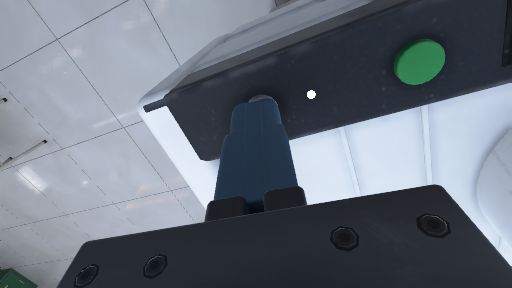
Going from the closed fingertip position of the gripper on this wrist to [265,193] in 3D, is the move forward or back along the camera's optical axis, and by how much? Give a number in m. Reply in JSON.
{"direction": "back", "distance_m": 0.055}

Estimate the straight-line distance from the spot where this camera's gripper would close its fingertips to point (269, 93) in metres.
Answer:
0.014

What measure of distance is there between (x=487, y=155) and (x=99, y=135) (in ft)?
6.703

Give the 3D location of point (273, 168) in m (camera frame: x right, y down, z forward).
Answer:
(0.005, 0.007, 0.073)

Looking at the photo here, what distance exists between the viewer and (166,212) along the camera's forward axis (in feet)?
7.079

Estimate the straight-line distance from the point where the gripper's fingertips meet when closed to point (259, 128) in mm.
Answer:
27

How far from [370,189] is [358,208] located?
0.505ft

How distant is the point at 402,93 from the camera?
0.115 meters

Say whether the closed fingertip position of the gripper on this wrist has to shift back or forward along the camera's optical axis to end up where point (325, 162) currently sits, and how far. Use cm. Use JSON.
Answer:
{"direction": "forward", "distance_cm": 5.7}

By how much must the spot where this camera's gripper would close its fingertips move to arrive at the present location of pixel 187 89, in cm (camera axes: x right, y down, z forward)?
(-3.6, -1.5, 0.8)

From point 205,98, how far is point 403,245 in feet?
0.357

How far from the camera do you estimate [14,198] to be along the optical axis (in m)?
2.334

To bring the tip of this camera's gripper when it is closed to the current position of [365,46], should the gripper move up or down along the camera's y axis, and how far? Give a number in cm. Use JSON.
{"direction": "up", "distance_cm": 2.8}

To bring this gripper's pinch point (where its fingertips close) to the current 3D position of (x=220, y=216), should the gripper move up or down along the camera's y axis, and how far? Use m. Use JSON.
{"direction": "down", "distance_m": 0.030}

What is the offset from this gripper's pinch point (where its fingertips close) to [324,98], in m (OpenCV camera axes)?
(0.032, -0.009, 0.000)

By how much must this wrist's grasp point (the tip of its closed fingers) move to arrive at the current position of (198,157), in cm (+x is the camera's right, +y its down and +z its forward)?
(-3.5, 2.1, 3.1)

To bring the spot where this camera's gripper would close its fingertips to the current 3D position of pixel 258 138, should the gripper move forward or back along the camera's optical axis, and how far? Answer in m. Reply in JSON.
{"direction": "back", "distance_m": 0.031}

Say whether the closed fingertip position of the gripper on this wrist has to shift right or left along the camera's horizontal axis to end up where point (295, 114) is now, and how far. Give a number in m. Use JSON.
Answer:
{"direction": "right", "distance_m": 0.019}

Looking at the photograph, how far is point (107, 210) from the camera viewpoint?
2251 millimetres

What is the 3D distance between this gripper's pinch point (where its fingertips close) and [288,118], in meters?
0.018
